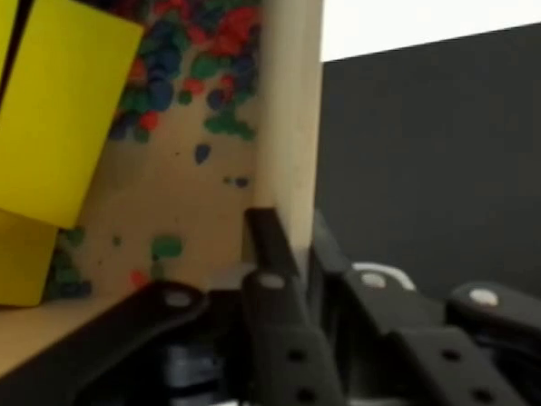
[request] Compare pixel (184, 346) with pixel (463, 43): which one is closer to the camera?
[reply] pixel (184, 346)
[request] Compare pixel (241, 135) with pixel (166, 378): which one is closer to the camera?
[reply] pixel (166, 378)
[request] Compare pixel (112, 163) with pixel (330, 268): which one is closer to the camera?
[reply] pixel (330, 268)
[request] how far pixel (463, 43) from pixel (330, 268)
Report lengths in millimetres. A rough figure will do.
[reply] 205 millimeters
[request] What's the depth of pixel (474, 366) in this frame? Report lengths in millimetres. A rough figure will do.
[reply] 101 millimeters
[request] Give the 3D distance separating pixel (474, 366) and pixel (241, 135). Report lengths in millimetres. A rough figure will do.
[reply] 118 millimeters
